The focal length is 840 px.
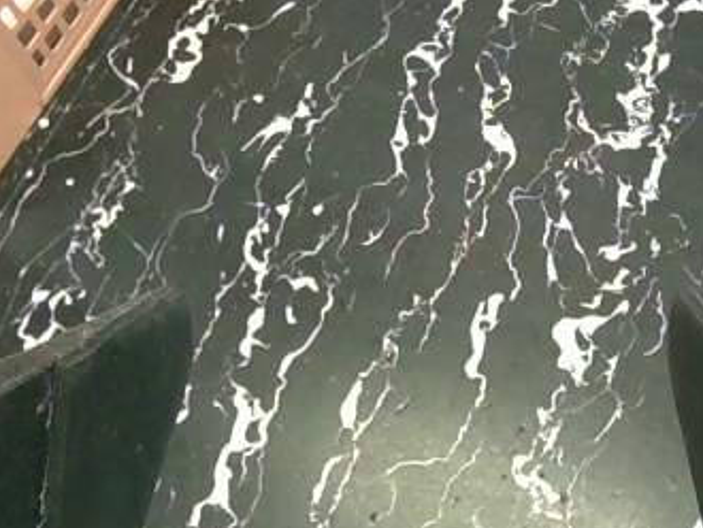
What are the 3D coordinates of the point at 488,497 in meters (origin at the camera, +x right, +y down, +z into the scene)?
(0.074, 0.124, 0.449)

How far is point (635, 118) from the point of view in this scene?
520mm

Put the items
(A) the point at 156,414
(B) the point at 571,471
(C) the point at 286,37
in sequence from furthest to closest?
1. (C) the point at 286,37
2. (B) the point at 571,471
3. (A) the point at 156,414

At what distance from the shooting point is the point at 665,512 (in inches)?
17.12

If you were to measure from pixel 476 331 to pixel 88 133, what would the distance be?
27.7 cm

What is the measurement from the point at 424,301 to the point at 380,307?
2.6 centimetres

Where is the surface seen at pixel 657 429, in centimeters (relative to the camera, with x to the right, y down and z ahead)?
(16.9, 9.2, 45.0)

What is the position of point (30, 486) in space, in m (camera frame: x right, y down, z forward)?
(-0.035, 0.024, 0.100)

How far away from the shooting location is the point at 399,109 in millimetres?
540

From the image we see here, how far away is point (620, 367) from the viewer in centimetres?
46.5

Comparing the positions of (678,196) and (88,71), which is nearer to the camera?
(678,196)

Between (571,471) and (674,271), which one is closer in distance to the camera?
(571,471)

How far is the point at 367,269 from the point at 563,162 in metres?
0.14

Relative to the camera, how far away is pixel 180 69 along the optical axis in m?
0.57

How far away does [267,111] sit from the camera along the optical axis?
54.9cm

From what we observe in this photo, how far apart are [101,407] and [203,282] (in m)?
0.40

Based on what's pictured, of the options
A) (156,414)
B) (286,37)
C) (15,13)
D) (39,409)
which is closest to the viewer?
(39,409)

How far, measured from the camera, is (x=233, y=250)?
516 mm

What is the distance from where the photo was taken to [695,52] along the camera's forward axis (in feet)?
1.75

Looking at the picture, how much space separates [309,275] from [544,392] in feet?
0.50

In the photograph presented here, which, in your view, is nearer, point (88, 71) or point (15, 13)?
point (15, 13)

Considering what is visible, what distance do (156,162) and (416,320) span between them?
19.3 cm

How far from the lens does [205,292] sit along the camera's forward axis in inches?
20.03
